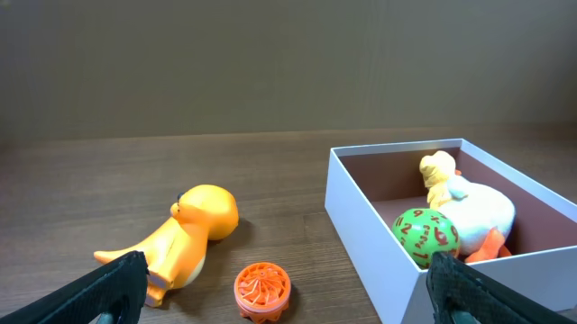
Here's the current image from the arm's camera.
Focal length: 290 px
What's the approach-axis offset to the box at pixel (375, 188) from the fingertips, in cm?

27.8 centimeters

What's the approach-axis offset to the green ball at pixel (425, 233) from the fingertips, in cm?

15.0 centimeters

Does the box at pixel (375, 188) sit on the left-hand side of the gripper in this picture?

no

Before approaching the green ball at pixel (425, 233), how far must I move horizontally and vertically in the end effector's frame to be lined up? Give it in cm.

right by 13.1 centimeters, down by 11.1 centimeters

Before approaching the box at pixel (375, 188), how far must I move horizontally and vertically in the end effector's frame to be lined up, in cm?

right by 11.9 centimeters, down by 13.8 centimeters

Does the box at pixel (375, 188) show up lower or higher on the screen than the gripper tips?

higher

